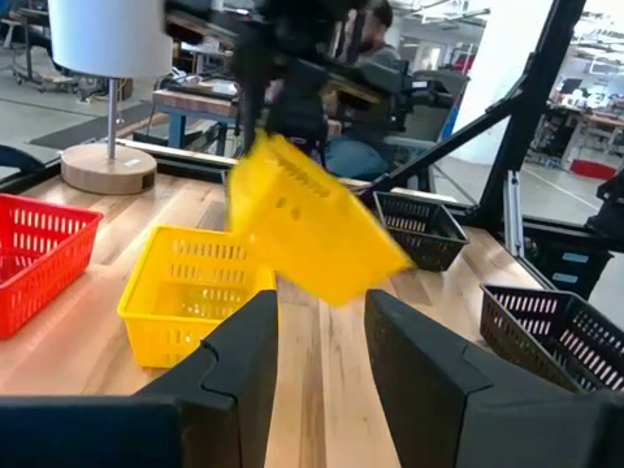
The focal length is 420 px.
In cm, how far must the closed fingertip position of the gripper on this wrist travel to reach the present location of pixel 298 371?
25.0

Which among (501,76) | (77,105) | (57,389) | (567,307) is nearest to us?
(57,389)

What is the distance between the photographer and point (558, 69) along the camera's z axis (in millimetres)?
687

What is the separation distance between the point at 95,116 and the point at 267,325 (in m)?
4.394

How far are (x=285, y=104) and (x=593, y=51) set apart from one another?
14.507 ft

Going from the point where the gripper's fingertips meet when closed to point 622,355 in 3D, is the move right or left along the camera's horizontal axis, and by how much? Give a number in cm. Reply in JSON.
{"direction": "right", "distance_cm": 27.6}

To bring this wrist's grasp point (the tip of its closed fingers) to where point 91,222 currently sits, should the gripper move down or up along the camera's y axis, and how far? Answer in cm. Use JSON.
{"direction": "up", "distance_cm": 3.1}

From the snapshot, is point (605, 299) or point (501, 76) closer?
point (605, 299)

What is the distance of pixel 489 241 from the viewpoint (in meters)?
0.730

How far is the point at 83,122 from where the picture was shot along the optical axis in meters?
3.527

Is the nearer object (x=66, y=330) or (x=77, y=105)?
(x=66, y=330)

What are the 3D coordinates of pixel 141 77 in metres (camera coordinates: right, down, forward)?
(-0.218, -0.200, 0.525)

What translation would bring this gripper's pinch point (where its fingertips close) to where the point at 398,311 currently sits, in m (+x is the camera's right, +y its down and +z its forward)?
(0.014, -0.004, -0.018)

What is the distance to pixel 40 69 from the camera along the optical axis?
443.8 cm

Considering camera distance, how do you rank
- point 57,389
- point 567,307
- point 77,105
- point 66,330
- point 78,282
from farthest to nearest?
point 77,105, point 567,307, point 78,282, point 66,330, point 57,389

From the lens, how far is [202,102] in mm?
1345

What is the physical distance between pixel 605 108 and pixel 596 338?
4245 mm

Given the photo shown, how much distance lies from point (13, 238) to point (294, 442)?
0.333m

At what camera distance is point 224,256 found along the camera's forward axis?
41.5 cm

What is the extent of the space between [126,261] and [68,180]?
24.2 cm

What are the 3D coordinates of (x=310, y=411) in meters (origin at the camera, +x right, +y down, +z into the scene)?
(-0.002, 0.129, 0.305)

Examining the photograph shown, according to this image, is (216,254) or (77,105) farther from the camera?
(77,105)

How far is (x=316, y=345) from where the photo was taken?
377 millimetres

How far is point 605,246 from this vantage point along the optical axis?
2.674ft

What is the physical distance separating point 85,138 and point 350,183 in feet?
10.039

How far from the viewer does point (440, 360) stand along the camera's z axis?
0.227ft

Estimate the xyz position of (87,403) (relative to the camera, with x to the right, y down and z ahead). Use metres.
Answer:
(-0.019, 0.014, 0.034)
